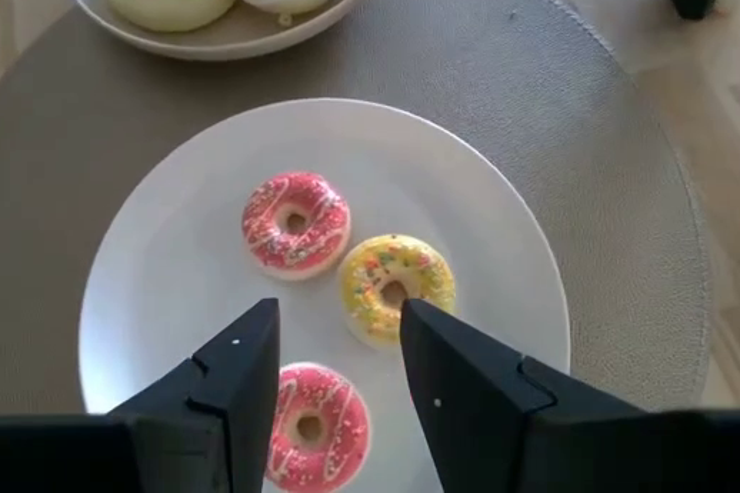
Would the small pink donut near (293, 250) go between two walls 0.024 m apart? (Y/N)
N

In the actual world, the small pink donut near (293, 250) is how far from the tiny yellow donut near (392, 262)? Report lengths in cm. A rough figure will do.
About 4 cm

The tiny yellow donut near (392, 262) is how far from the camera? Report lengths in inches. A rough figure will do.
About 7 in

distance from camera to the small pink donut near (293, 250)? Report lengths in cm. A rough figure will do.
About 20 cm

